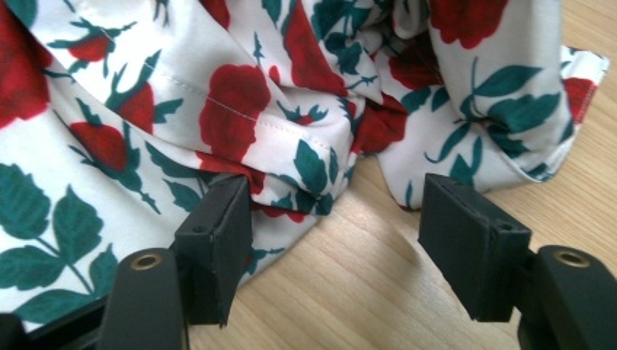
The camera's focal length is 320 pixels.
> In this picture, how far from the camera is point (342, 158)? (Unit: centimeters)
~9.6 centimeters
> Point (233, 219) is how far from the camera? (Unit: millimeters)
~73 millimeters
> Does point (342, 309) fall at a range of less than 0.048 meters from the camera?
No
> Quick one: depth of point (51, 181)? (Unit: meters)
~0.091 meters
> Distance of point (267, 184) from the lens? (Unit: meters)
~0.089 meters
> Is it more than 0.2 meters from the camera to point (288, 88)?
No
